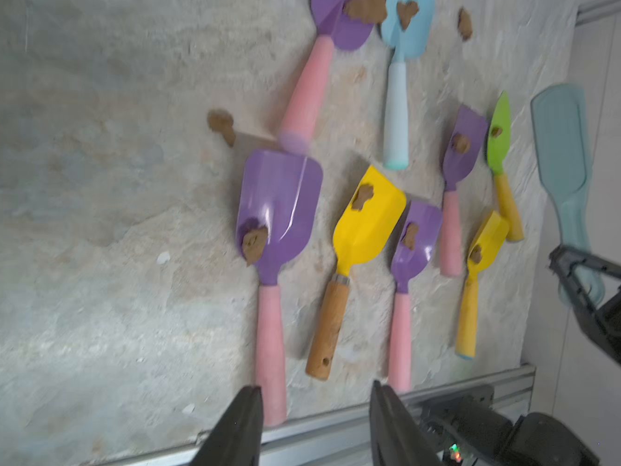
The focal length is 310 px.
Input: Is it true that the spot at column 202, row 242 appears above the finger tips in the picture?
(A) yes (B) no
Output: A
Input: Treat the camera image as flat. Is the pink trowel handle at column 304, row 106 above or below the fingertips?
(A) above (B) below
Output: A
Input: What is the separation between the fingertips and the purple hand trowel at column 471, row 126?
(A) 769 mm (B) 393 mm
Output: B
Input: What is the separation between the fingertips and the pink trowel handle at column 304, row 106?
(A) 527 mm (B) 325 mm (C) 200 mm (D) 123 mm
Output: C
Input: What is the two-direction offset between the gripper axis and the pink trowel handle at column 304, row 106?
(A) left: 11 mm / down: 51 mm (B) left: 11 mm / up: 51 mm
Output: B
